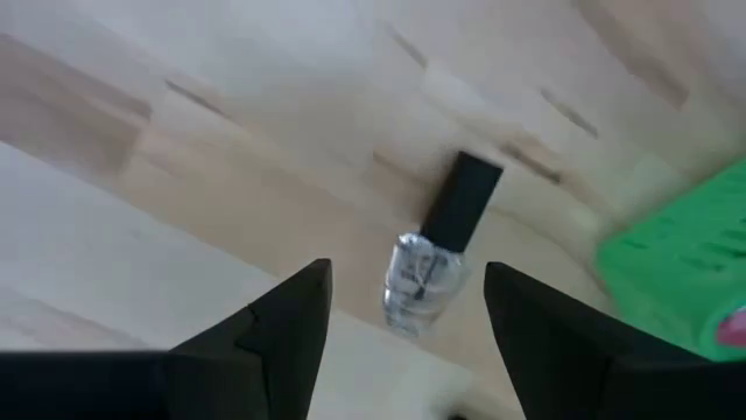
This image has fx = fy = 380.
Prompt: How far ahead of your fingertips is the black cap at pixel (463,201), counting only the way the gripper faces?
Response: 2.2 centimetres

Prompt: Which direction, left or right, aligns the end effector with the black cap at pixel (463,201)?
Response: Right

